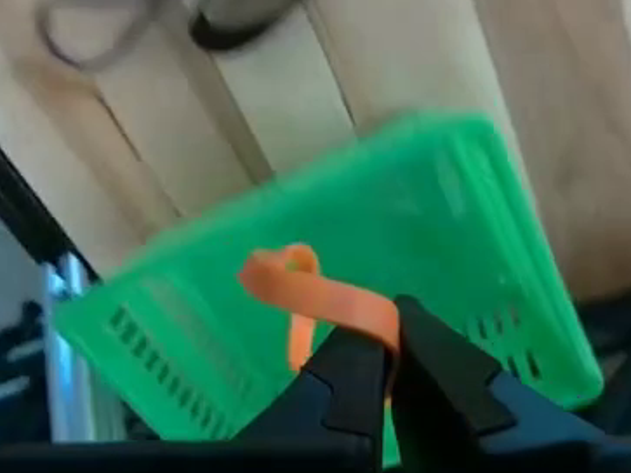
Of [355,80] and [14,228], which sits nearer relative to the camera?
[355,80]

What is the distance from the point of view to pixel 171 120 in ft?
0.69

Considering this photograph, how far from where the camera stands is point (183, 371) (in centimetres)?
22.7

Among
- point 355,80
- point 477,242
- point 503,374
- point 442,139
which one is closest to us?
point 503,374

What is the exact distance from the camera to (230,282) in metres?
0.24

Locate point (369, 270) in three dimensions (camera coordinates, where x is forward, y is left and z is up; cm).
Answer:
(23.3, -2.2, -1.4)

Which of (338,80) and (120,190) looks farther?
(120,190)

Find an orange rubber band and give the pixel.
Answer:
(294, 284)

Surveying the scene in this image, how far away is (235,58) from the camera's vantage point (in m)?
0.20

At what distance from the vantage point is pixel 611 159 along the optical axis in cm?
20.1

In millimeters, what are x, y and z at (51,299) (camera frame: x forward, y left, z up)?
(242, 111, -27)

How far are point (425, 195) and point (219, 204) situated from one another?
80mm

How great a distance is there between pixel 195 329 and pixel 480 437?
19.5 centimetres

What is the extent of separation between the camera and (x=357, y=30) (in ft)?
0.61

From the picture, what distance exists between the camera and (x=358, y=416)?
6.2 centimetres

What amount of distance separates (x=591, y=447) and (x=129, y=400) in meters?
0.19

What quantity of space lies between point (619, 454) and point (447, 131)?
117 mm

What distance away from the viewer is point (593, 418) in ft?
0.63
